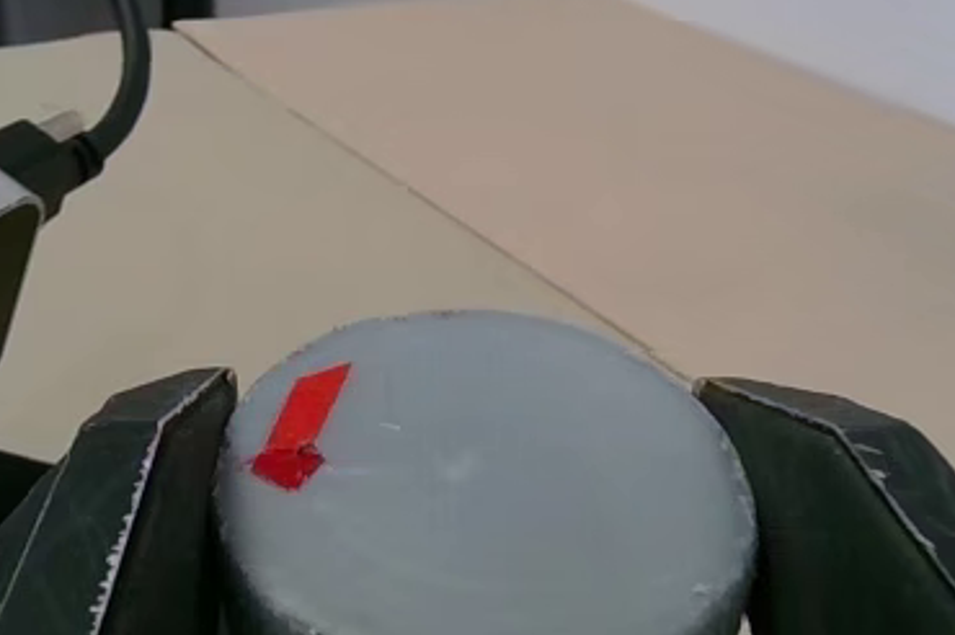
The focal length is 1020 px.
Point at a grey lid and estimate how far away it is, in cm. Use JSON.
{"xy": [507, 574], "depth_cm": 7.8}
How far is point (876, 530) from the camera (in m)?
0.070
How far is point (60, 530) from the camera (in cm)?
6.9
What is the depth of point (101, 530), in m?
0.069
